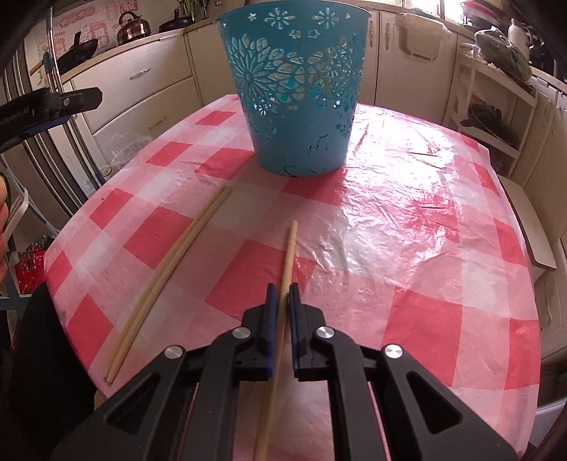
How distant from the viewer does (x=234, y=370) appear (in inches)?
2.40

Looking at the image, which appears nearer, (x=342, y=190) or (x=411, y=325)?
(x=411, y=325)

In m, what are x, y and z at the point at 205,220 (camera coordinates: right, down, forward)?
(-0.065, -0.014, 0.175)

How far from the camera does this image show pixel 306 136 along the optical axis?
165 millimetres

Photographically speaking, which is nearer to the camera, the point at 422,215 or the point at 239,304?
the point at 239,304

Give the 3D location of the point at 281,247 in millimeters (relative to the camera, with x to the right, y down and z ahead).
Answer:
(-1, 7, 154)

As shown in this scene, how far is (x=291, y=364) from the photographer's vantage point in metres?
0.103

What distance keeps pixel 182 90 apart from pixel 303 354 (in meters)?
1.511

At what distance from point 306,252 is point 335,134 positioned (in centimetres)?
10.6

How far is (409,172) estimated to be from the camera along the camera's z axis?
198 mm

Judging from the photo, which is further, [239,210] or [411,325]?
[239,210]

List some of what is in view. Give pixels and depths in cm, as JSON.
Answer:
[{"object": "single chopstick", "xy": [288, 259], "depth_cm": 14.6}, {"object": "blue basket", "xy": [294, 96], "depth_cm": 13.4}, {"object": "checked tablecloth", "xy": [408, 248], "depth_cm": 14.2}]

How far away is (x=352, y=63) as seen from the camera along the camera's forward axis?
0.393 feet

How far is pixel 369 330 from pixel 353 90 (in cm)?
17.8

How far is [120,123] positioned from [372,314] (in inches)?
49.55

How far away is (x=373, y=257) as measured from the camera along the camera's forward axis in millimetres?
141

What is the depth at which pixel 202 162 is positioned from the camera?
23.6 cm

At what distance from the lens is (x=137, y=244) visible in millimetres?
165
